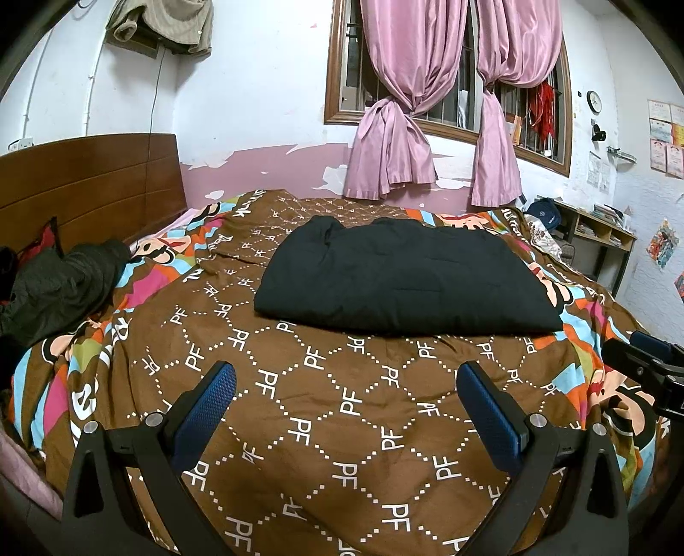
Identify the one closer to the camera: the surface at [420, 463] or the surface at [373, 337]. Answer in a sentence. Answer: Between the surface at [420, 463] and the surface at [373, 337], the one more in the foreground is the surface at [420, 463].
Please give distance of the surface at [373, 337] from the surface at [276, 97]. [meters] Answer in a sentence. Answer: The Euclidean distance from the surface at [373, 337] to the surface at [276, 97] measures 1.341 meters.
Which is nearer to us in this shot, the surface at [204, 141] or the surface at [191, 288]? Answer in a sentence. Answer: Comparing the surface at [204, 141] with the surface at [191, 288], the nearer to the camera is the surface at [191, 288].
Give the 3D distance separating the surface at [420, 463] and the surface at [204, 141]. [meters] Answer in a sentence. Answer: distance from the surface at [420, 463] to the surface at [204, 141] is roughly 1.615 meters
